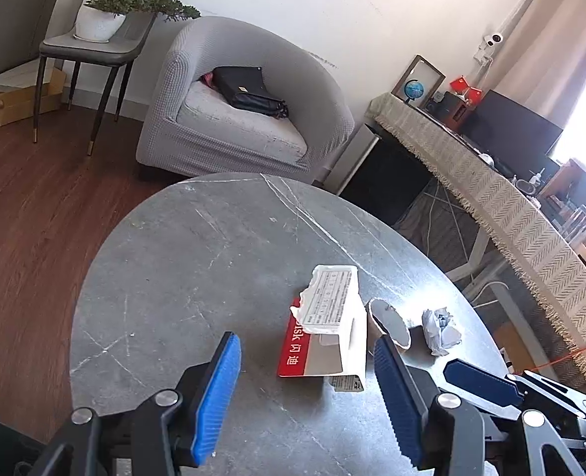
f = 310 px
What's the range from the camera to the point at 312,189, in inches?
approx. 16.6 in
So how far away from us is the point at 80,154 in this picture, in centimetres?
approx. 101.1 cm
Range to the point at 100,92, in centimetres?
approx. 126.1 cm
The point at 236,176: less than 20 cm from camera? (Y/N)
N
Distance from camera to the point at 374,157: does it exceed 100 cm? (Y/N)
Y
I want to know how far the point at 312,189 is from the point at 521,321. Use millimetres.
approx. 1039 mm
